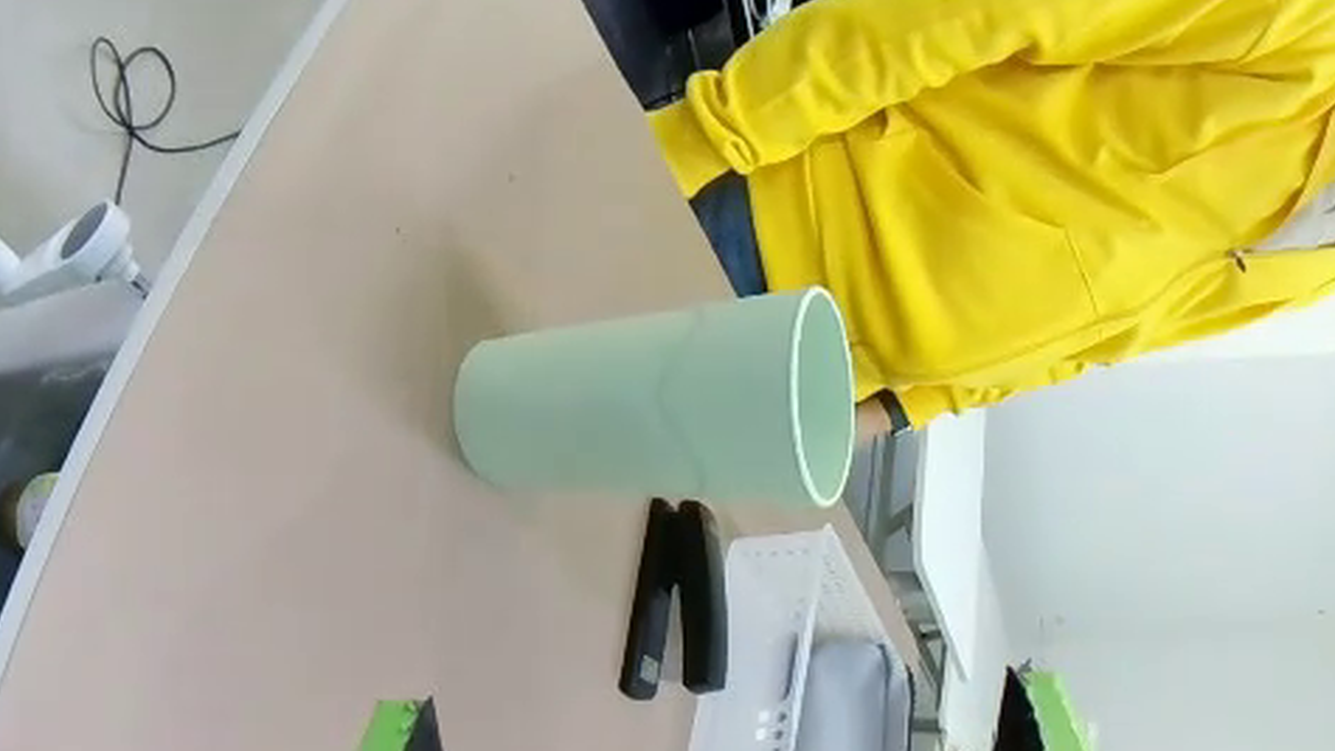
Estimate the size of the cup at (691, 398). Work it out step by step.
Physical size ≈ 17.6 cm
Edge pixels: (453, 398), (852, 398)
Size in pixels = 852 − 453 = 399 px
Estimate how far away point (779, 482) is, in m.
0.382
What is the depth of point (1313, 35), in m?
0.665
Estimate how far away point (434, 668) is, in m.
0.423
